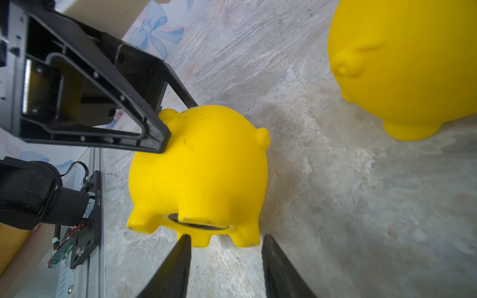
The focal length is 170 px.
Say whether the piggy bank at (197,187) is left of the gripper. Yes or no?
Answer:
yes
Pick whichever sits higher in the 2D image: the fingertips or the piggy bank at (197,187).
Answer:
In the 2D image, the piggy bank at (197,187) appears higher than the fingertips.
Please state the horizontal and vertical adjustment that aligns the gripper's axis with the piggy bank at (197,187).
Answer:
Move the gripper 1.7 cm to the left and 2.9 cm up.
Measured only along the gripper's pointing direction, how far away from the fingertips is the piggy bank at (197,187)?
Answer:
The piggy bank at (197,187) is 1.1 cm ahead.
